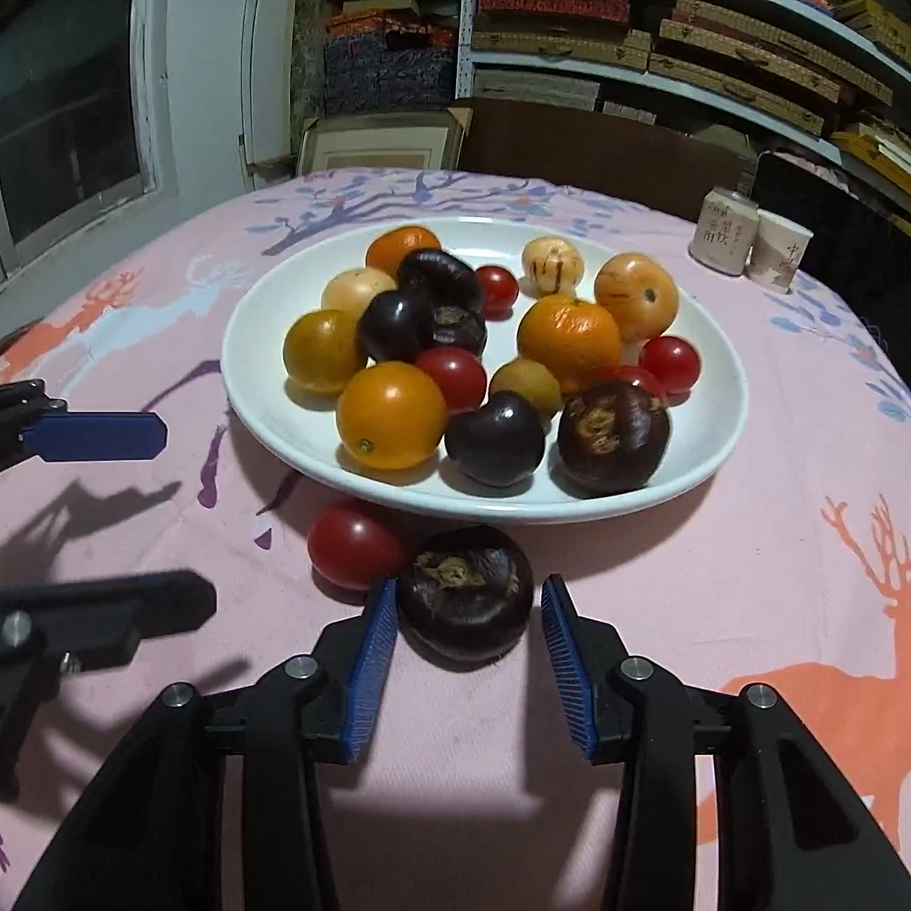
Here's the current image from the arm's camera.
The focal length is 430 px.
> Give the 3D distance separating the red tomato at [354, 545] and the dark fruit at [467, 589].
a. 0.04 m
b. 0.02 m
a
> Check whether the width of the dark fruit at [467, 589] is under 0.025 m.
a. No
b. Yes
a
> Estimate how far the white plate at [708, 422] lies from the can at [723, 232] in the physical scene.
a. 0.17 m
b. 0.08 m
c. 0.33 m
c
